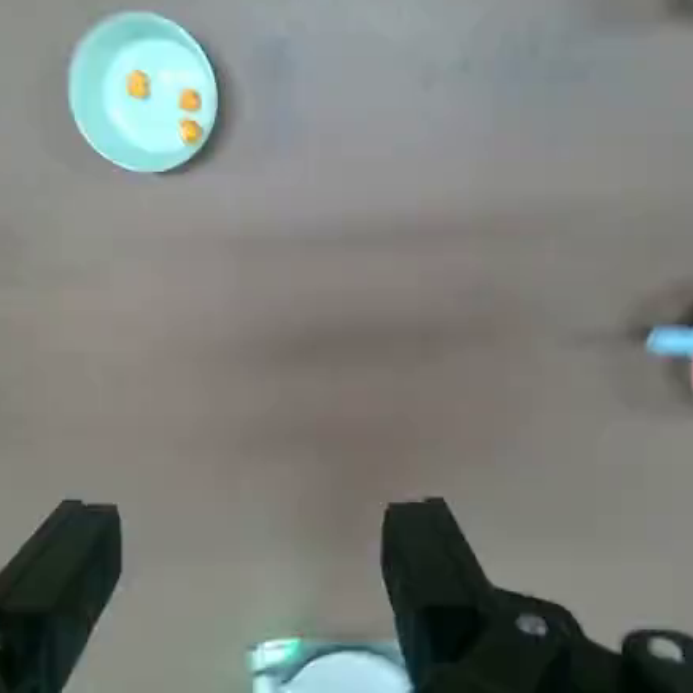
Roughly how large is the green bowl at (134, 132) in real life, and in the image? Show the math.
Actual size ~ 12.2 cm
Edges: (143, 13), (143, 170)
Size in the image = 170 - 13 = 157 px
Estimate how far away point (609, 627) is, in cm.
66.0
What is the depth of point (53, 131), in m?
0.545
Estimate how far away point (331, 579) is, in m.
0.670
